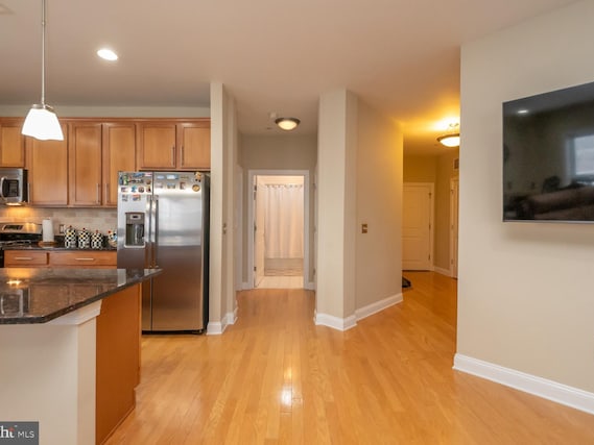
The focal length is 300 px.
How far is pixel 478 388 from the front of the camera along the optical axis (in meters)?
2.13

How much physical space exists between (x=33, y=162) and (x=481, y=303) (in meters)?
4.98

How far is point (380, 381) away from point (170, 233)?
2380mm

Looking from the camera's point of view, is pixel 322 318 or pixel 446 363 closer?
pixel 446 363

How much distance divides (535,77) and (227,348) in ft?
10.8

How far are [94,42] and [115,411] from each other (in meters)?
2.77

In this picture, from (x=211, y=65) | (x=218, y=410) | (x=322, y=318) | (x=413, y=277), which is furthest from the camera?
(x=413, y=277)

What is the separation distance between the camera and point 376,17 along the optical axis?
2.11 meters

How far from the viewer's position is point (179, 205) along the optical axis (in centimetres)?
308

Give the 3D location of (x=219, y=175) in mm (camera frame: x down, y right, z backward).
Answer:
(-505, -829, -3202)

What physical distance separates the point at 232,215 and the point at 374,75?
7.10 feet

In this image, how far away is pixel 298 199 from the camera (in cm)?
724

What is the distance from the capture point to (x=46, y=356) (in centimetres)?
124

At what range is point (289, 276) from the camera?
6307 mm

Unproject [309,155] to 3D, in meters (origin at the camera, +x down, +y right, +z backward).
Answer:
(-1.16, 0.22, -5.16)

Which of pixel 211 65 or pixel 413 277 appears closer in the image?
pixel 211 65

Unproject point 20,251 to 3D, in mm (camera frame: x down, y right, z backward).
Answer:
(318, -3012, -3273)

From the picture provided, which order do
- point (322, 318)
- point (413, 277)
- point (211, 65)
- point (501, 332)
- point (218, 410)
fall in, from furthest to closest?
point (413, 277) > point (322, 318) > point (211, 65) > point (501, 332) > point (218, 410)

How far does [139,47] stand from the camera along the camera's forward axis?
255 cm

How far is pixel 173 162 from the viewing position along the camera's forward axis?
353 centimetres

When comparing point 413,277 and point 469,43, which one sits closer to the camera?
point 469,43

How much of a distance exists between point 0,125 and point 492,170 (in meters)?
5.25

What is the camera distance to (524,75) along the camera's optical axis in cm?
212
